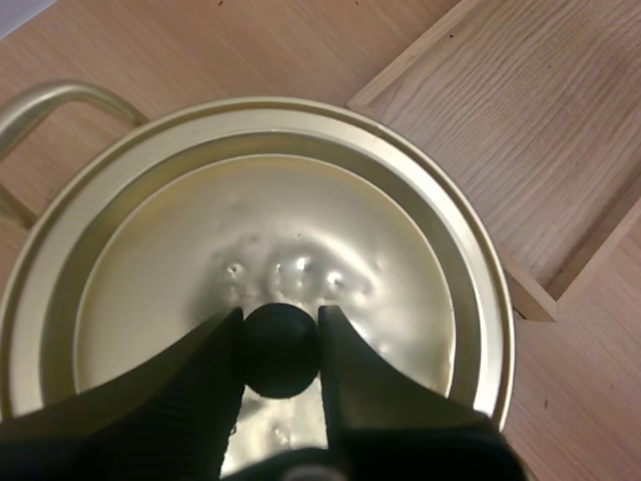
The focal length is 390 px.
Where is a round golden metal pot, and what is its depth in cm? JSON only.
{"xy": [359, 199], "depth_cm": 14.7}
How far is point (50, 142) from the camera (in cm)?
19.0
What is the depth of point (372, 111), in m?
0.200
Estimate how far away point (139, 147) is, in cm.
13.0
